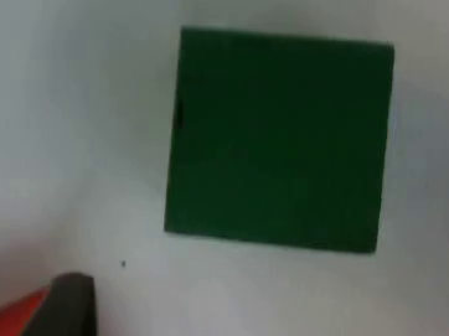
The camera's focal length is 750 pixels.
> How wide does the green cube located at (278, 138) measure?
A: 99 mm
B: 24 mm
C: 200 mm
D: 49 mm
D
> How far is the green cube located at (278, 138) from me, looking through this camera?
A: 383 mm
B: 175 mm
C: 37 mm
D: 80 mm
B
